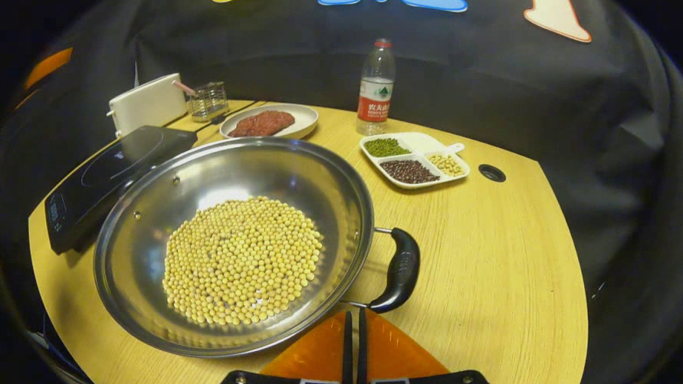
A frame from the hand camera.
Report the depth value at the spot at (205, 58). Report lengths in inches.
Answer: The spot at (205, 58) sits about 23.6 in away.
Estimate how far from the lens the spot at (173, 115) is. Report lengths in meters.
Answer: I'd estimate 0.557 m.
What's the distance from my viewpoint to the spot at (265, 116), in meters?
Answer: Approximately 0.486 m.
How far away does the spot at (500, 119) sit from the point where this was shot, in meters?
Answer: Maybe 0.438 m.
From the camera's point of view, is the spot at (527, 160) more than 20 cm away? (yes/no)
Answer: yes
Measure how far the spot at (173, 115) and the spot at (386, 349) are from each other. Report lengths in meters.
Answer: They're about 0.771 m apart.
